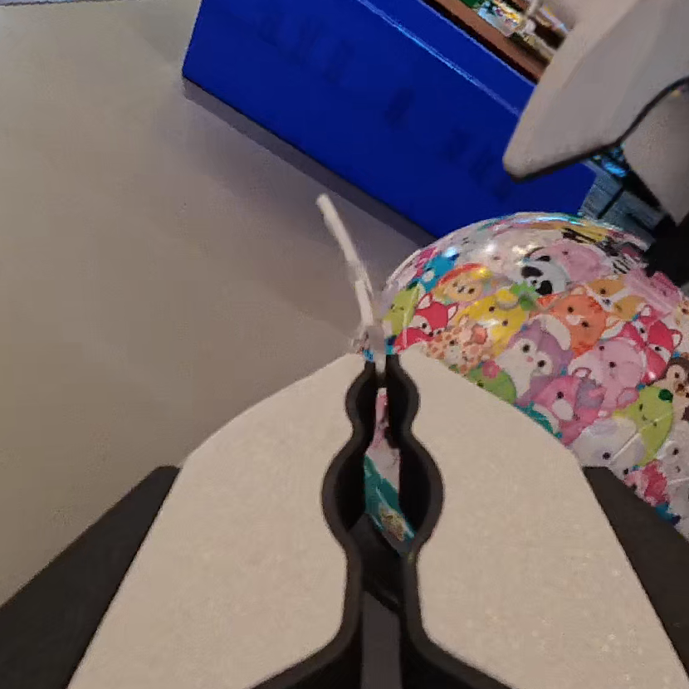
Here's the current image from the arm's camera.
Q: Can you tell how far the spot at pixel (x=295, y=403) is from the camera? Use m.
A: 0.109 metres
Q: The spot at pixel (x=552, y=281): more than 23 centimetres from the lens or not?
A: No
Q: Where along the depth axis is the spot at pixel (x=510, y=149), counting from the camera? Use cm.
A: 15.4 centimetres
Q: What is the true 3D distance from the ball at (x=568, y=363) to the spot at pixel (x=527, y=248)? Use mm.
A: 37 millimetres
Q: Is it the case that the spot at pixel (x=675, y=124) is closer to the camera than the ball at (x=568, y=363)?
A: No
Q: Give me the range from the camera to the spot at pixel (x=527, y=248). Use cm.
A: 18.1 centimetres
